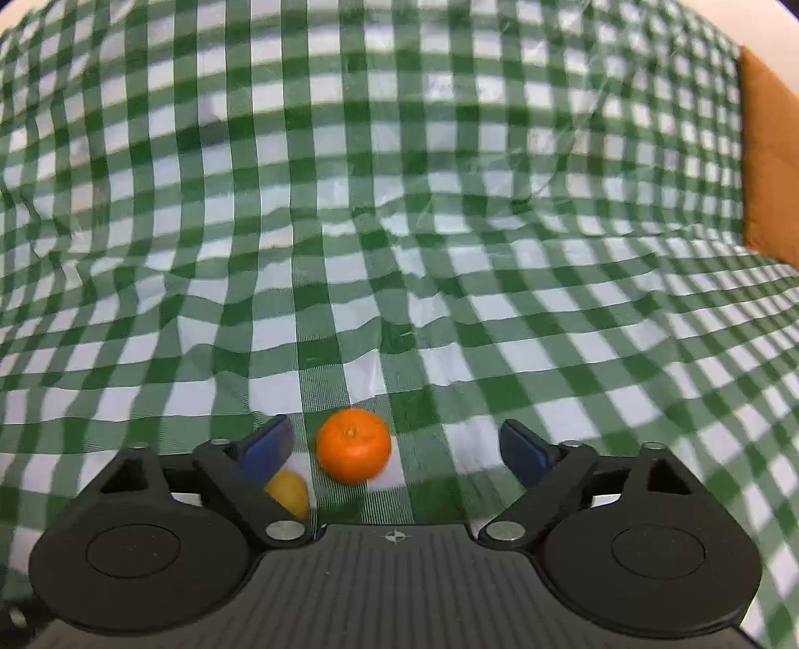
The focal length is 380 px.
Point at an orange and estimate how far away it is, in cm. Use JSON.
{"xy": [353, 442], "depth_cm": 16.7}
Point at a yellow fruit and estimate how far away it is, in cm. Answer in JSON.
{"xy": [287, 485], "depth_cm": 15.6}
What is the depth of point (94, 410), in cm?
18.8
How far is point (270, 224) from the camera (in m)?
0.338
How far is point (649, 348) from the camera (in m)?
0.245
